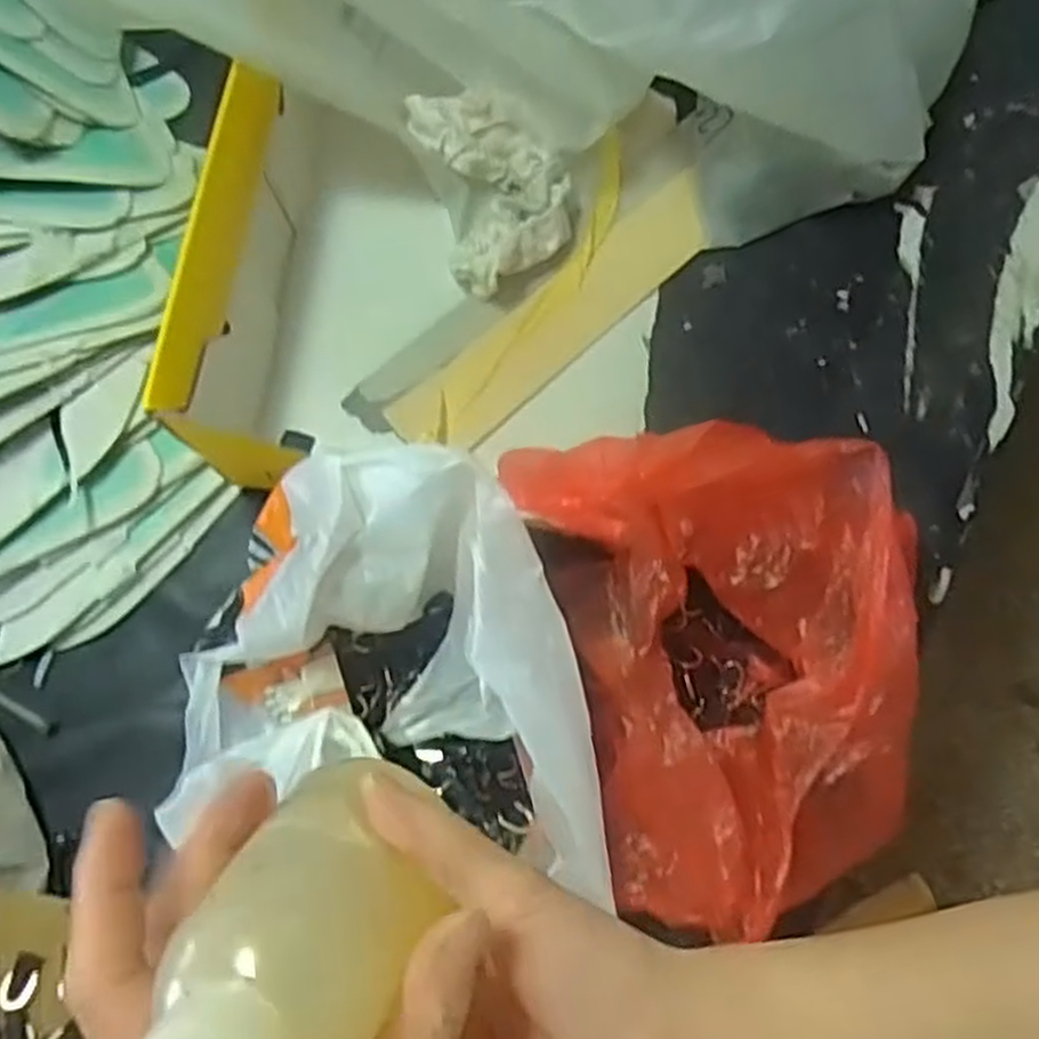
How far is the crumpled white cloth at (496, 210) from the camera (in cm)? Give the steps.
Edge pixels: (421, 95), (486, 299)
Physical size ≈ 13.3 cm
Size in the image = √((486 - 421)² + (299 - 95)²) = 214 px
Focal length ≈ 890 px
Distance from the camera = focal length × physical size / size in the image = 890 × 13.3 / 214 = 55.3 cm
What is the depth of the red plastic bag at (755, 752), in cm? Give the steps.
Edge pixels: (713, 420), (716, 943)
Physical size ≈ 25.2 cm
Size in the image = √((716 - 713)² + (943 - 420)²) = 523 px
Distance from the camera = focal length × physical size / size in the image = 890 × 25.2 / 523 = 42.9 cm
